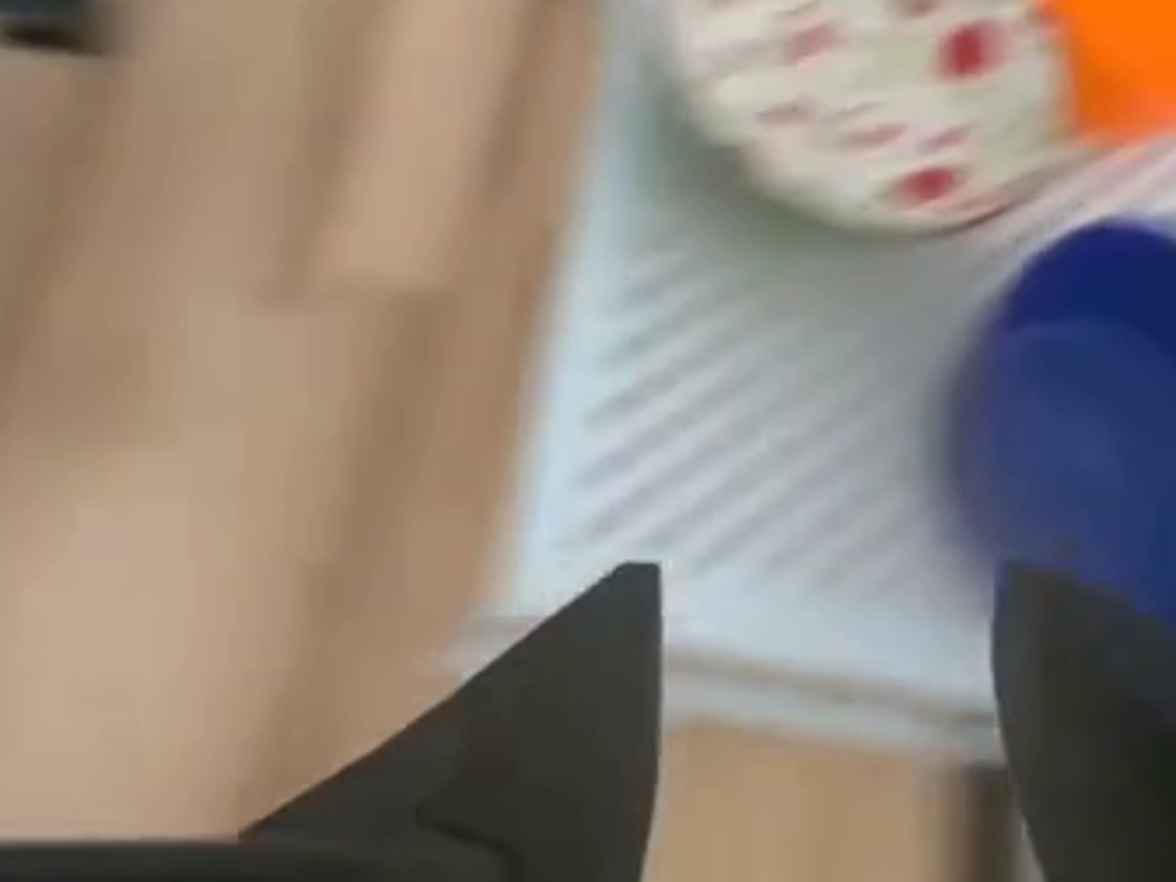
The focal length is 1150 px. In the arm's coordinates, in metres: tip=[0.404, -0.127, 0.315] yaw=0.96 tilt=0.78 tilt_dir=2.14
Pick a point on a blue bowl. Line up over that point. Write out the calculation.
Blue bowl: pixel (1149, 421)
Where the gripper would land: (432, 768)
Gap right in the picture ≈ 0.191 m
Gap up in the picture ≈ 0.101 m
Picture right, in the arm's axes = (cos(yaw), sin(yaw)) = (cos(0.96), sin(0.96)) = (0.574, 0.819)
Picture up, in the arm's axes = (-sin(yaw), cos(yaw)) = (-0.819, 0.574)
Move = gap right * picture right + gap up * picture up = 0.191 * (0.574, 0.819) + 0.101 * (-0.819, 0.574) = (0.027, 0.214) m
Target = tip + move = (0.404, -0.127) + (0.027, 0.214) = (0.431, 0.087) m
Length of the move = sqrt(0.027^2 + 0.214^2) = 0.216 m
Already lined up (within 0.02 m)? 0.216 >= 0.02, so no
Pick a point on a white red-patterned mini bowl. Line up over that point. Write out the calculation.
White red-patterned mini bowl: pixel (855, 40)
Where the gripper would land: (432, 768)
Gap right in the picture ≈ 0.085 m
Gap up in the picture ≈ 0.205 m
Picture right, in the arm's axes = (cos(yaw), sin(yaw)) = (cos(0.96), sin(0.96)) = (0.574, 0.819)
Picture up, in the arm's axes = (-sin(yaw), cos(yaw)) = (-0.819, 0.574)
Move = gap right * picture right + gap up * picture up = 0.085 * (0.574, 0.819) + 0.205 * (-0.819, 0.574) = (-0.119, 0.187) m
Target = tip + move = (0.404, -0.127) + (-0.119, 0.187) = (0.285, 0.060) m
Length of the move = sqrt((-0.119)^2 + 0.187^2) = 0.222 m
Already lined up (within 0.02 m)? 0.222 >= 0.02, so no
